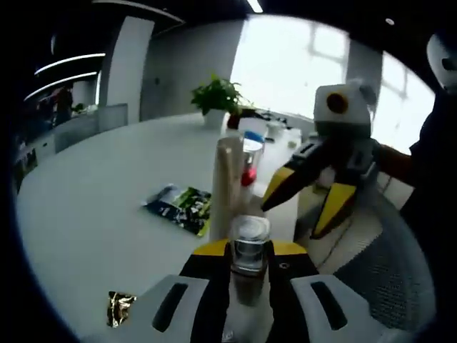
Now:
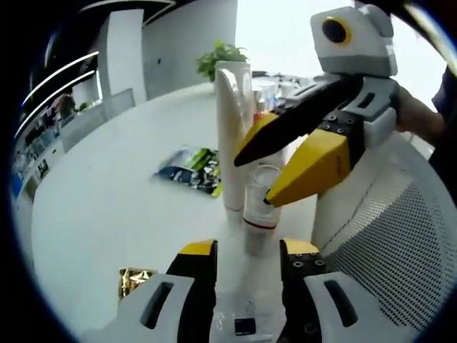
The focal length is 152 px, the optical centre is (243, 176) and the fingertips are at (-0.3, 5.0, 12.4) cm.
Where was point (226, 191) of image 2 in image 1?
[212, 234]
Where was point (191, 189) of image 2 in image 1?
[178, 227]
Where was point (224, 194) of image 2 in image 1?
[211, 237]
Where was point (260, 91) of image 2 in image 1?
[250, 153]
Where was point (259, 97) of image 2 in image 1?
[248, 157]
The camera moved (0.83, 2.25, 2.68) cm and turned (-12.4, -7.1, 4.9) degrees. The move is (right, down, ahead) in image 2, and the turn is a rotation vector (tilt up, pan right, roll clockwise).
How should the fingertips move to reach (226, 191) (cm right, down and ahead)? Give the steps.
In image 1: (212, 234)
Lens distortion: too large to triangulate
Depth ≈ 16.4 cm
Right of the camera = (x - centre x) * depth / focal length = (226 - 243) * 16.4 / 152 = -1.8 cm
Down from the camera = (y - centre y) * depth / focal length = (191 - 176) * 16.4 / 152 = 1.6 cm
Offset = (right, down, depth) - fingertips = (-1.8, 1.6, 16.4) - (-0.3, 5.0, 12.4) = (-1.5, -3.4, 4.0) cm
Between the fingers? no
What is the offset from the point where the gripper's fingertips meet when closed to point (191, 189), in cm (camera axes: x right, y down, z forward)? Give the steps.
In image 1: (178, 227)
Lens distortion: too large to triangulate
Depth ≈ 24.8 cm
Right of the camera ≈ -8.9 cm
Down from the camera ≈ 2.2 cm
Offset = (right, down, depth) - fingertips = (-8.9, 2.2, 24.8) - (-0.3, 5.0, 12.4) = (-8.6, -2.8, 12.4) cm
Between the fingers? no
